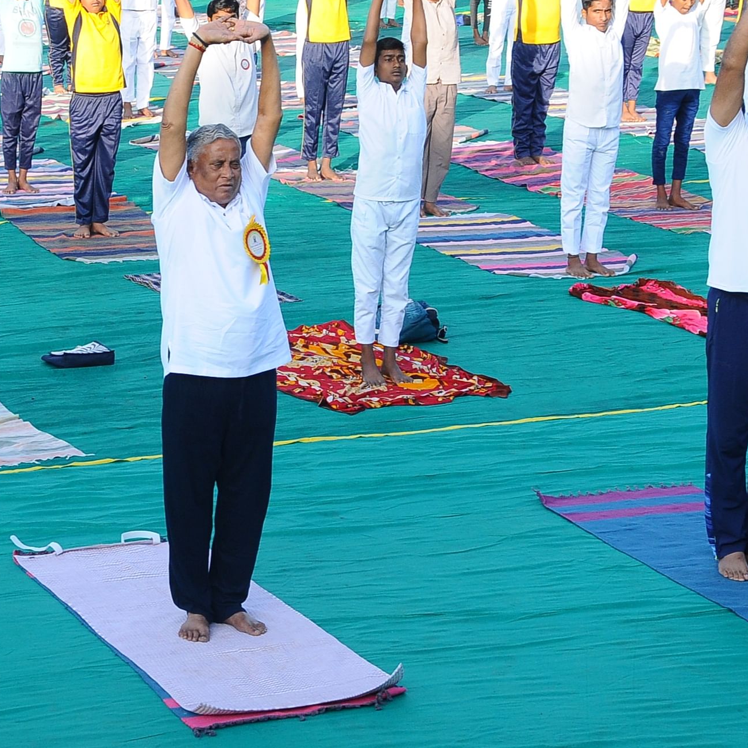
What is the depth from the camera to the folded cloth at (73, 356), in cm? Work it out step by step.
Edge pixels: (41, 357), (114, 352)
Physical size parallel to the image plane ≈ 38.3 cm
Size in pixels = √((114 - 41)² + (357 - 352)²) = 73 px
Focal length ≈ 1790 px
Depth = focal length · physical size / size in pixels = 1790 · 38.3 / 73 = 939.1 cm
